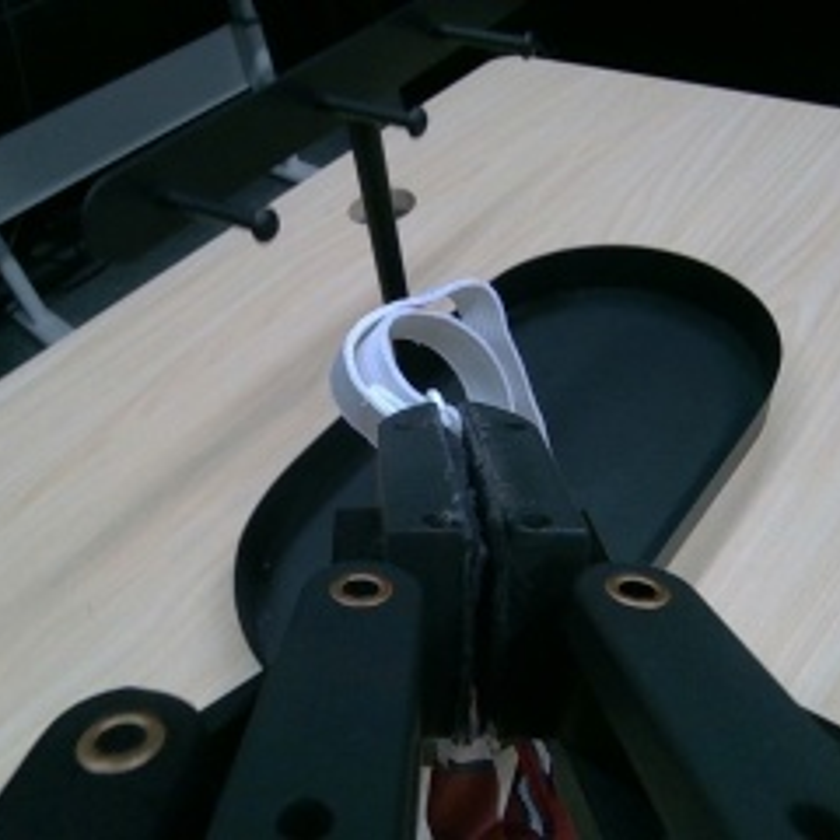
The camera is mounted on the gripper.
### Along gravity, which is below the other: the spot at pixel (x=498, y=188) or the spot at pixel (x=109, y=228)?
spot at pixel (x=498, y=188)

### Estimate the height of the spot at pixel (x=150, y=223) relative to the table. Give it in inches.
7.3

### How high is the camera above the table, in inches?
11.3

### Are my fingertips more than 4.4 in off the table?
yes

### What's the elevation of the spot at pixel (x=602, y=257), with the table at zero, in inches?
1.0

